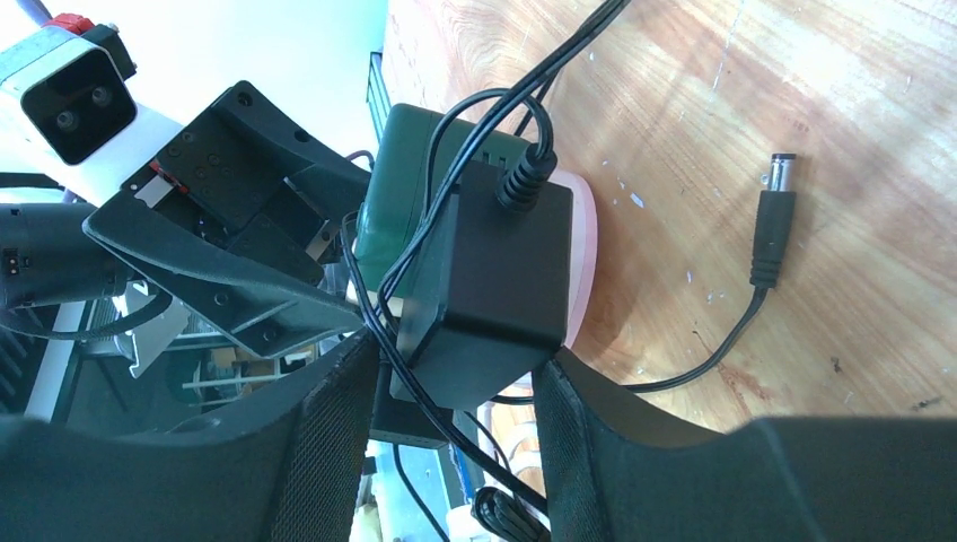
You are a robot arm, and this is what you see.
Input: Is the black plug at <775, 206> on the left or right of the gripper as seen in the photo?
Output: right
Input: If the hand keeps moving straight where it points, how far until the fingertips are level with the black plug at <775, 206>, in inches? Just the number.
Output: 0.5
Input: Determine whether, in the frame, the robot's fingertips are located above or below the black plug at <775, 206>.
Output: below
